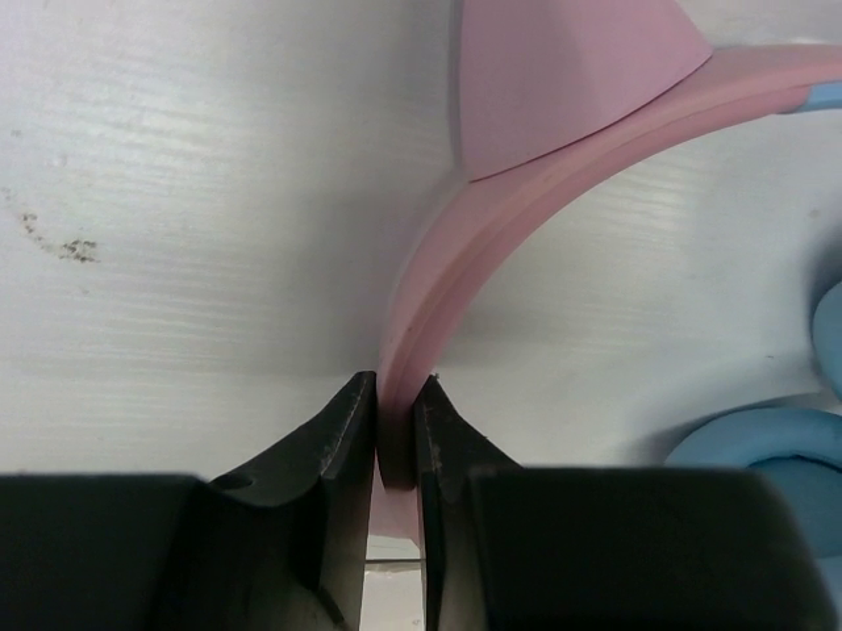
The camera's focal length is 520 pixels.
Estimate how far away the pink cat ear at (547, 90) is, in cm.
10.1
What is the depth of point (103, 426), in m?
0.15
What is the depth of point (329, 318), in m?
0.14
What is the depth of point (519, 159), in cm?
10.1
